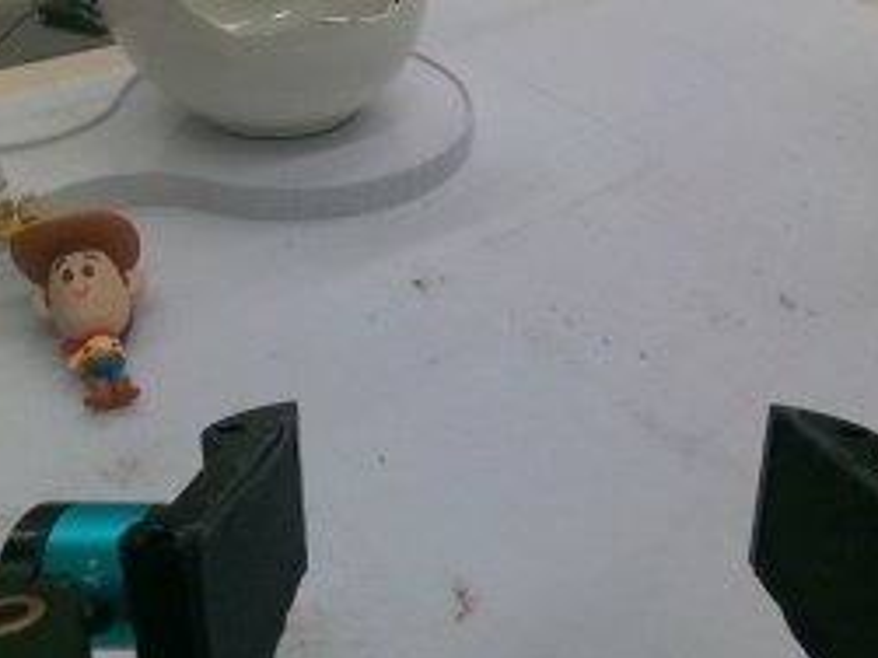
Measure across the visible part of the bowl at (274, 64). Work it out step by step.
Actual size ≈ 10.7 cm
Edges: (138, 68), (400, 68)
Size in the image = 400 - 138 = 262 px
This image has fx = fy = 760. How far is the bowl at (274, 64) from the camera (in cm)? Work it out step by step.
Distance from the camera = focal length · actual size / size in the image = 760 · 10.7 / 262 = 31.0 cm
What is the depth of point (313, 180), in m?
0.314
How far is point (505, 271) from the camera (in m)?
0.301
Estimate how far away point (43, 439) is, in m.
0.227
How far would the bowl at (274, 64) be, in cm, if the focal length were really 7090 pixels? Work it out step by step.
Distance from the camera = focal length · actual size / size in the image = 7090 · 10.7 / 262 = 289.6 cm
